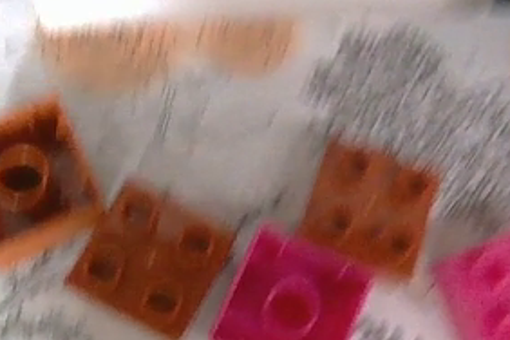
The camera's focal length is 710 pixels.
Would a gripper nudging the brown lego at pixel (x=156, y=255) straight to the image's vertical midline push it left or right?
Right
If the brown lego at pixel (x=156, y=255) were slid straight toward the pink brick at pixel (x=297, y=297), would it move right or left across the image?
Right
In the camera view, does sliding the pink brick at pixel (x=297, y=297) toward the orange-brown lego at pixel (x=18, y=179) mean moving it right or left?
Left
